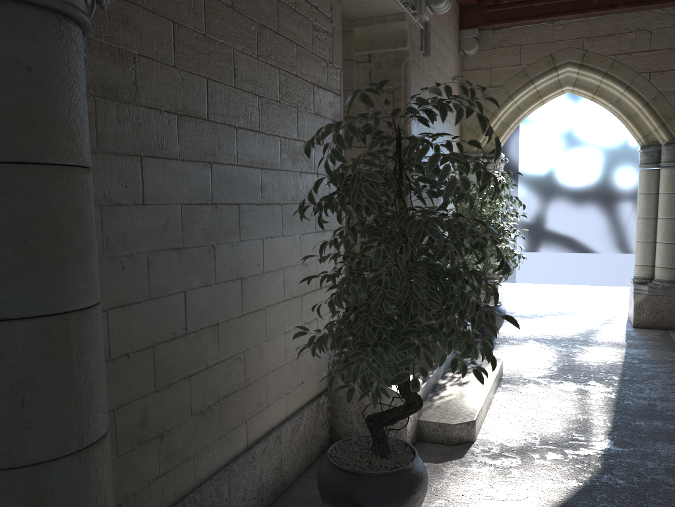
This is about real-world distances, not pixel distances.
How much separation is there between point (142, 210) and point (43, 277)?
0.79m

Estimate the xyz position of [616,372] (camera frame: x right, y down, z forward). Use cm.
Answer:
(200, 66, 419)

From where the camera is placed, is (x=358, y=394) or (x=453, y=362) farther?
(x=358, y=394)

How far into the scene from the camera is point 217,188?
199 centimetres

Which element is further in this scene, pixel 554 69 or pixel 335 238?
pixel 554 69

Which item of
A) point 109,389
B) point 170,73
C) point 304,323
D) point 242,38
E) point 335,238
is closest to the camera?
point 109,389

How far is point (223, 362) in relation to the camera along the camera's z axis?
2.07m

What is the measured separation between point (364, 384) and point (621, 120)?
5.04 metres

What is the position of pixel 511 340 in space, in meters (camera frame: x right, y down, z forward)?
(1.55, 0.54, 5.20)

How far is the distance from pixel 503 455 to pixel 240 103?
203 centimetres

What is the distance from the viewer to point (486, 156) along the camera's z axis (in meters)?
6.13

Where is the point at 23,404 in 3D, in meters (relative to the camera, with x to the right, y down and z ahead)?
(-0.48, 0.19, 0.90)

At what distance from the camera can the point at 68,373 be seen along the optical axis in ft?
3.07

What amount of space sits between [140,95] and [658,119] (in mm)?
5232

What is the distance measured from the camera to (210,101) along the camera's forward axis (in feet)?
6.36

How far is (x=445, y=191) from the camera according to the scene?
5.63ft

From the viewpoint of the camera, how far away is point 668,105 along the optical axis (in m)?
5.35

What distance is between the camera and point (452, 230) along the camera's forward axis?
2.03 m

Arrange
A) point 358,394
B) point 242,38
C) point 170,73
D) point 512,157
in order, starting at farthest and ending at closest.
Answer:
point 512,157 → point 358,394 → point 242,38 → point 170,73

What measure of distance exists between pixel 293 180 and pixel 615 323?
4594mm

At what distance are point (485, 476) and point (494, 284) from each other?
41.4 inches

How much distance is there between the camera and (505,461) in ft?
9.10

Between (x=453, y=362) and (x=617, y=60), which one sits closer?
(x=453, y=362)
